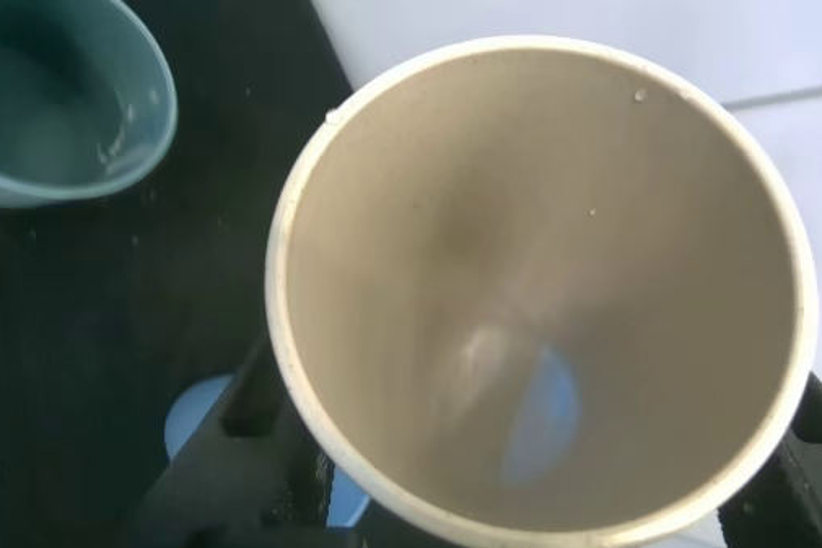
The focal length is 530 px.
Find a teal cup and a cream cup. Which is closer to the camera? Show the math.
Teal cup: pixel (56, 98), depth ≈ 22.1 cm
Cream cup: pixel (546, 278), depth ≈ 13.1 cm
Compare the depths: 13.1 < 22.1
Answer: cream cup
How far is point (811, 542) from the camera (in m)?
0.067
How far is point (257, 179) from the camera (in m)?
0.309
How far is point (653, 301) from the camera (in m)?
0.110
